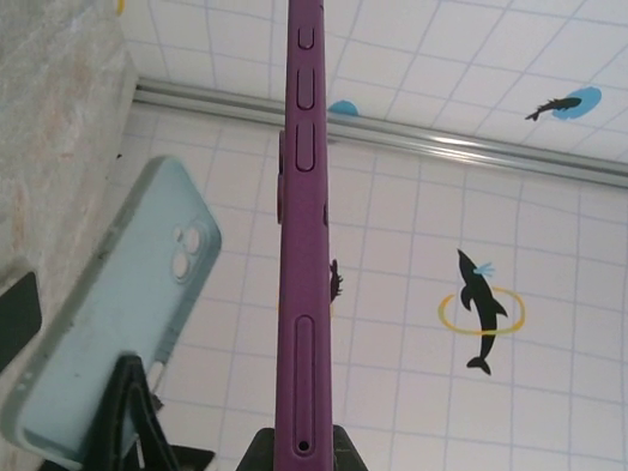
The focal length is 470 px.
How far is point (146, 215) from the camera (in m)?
0.22
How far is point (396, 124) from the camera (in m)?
0.73
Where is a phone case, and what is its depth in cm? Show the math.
Position in the image: (131, 302)
Endpoints: (41, 456), (198, 192)
Size in the image = sqrt((198 - 41)**2 + (456 - 192)**2) = 307 px
Actual size ~ 14.7 cm
Distance from the camera = focal length * actual size / size in the image = 470 * 14.7 / 307 = 22.5 cm
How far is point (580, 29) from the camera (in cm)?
52.2
